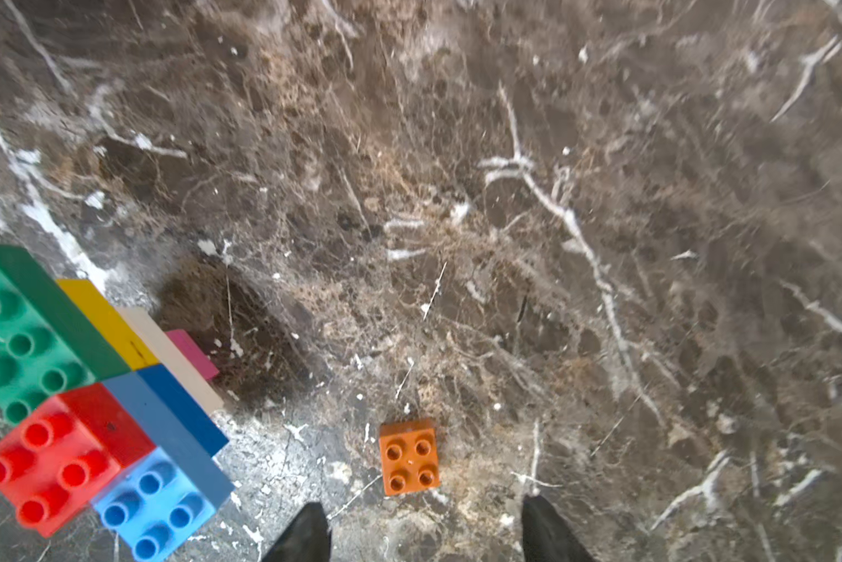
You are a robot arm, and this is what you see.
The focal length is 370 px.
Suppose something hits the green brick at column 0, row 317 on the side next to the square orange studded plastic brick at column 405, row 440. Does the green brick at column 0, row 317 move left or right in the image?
left
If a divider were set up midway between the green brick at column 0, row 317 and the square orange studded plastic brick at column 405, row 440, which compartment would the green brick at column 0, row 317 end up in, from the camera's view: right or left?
left
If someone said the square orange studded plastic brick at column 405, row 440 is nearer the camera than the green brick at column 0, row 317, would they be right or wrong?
wrong
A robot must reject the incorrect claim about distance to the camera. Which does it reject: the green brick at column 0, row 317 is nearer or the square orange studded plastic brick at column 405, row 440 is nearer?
the square orange studded plastic brick is nearer
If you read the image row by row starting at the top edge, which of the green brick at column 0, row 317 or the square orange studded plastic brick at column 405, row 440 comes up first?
the green brick
